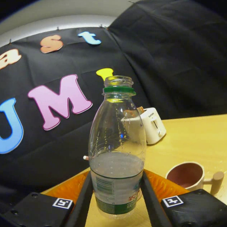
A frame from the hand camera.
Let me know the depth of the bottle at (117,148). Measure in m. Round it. Somewhere near 0.10 m.
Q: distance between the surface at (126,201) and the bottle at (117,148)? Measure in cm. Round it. Approximately 8 cm.
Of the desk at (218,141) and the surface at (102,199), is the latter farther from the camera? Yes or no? no
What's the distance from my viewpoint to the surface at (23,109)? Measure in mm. Somewhere near 522 mm.
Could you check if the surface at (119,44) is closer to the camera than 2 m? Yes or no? yes
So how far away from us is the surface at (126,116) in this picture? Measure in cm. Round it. Maybe 11 cm.
